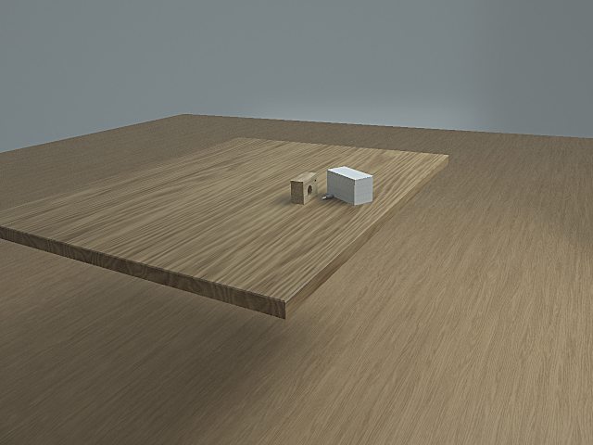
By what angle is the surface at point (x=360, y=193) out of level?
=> approximately 90 degrees
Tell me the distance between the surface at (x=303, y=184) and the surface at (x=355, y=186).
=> approximately 10.9 cm
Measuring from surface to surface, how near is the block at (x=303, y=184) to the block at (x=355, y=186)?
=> approximately 2.3 cm
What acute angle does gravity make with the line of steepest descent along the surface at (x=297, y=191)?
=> approximately 0 degrees
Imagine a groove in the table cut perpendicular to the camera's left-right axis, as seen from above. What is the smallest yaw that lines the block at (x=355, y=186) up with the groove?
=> approximately 30 degrees
